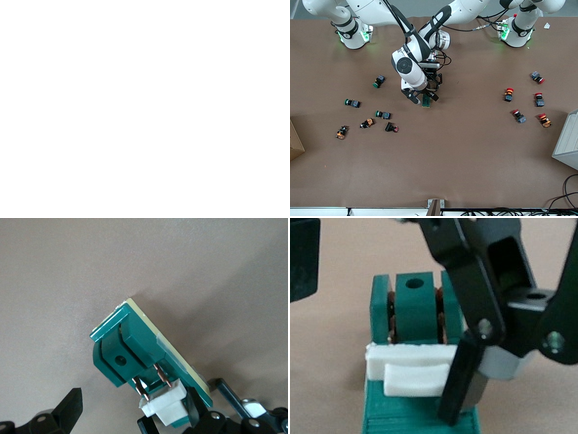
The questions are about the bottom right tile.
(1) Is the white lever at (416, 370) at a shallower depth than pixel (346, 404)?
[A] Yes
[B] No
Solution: A
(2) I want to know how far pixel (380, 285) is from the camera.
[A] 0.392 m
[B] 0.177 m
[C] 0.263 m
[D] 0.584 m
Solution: B
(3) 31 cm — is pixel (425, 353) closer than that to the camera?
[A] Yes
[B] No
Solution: A
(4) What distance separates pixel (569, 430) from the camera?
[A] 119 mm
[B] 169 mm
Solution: B
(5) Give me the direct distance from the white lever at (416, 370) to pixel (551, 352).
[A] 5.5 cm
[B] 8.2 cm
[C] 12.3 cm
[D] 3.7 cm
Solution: A
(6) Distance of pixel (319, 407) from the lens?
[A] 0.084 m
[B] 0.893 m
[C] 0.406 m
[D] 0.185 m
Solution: D
